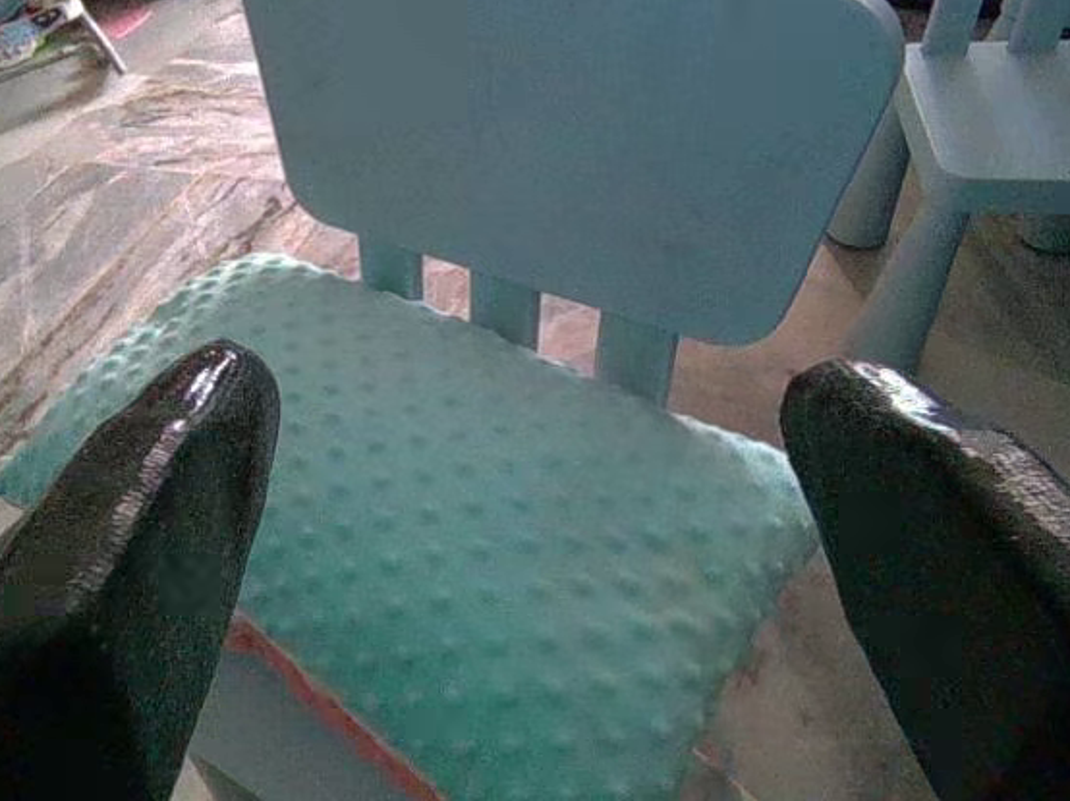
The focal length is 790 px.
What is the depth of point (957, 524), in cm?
7.0
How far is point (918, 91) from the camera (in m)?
0.933
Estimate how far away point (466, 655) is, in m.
0.336
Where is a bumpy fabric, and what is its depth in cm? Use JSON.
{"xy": [526, 564], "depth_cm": 35.5}
